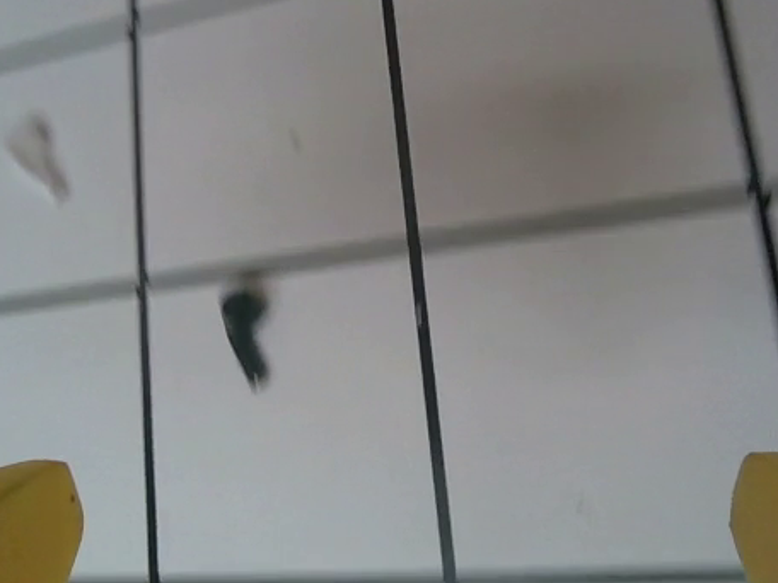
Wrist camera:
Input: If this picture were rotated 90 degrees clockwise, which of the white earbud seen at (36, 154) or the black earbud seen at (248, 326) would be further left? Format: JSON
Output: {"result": "the black earbud"}
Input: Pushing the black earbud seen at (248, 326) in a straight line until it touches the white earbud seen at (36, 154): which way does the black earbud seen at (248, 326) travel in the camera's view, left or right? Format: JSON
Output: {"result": "left"}
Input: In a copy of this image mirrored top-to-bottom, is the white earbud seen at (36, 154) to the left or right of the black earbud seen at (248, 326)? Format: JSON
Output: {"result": "left"}
